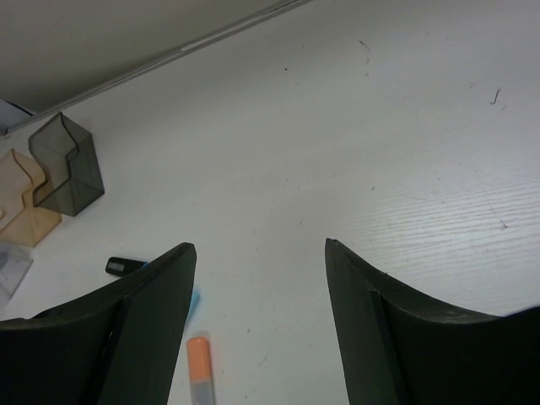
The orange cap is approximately 2.3 cm in width.
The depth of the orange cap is 35.9 cm.
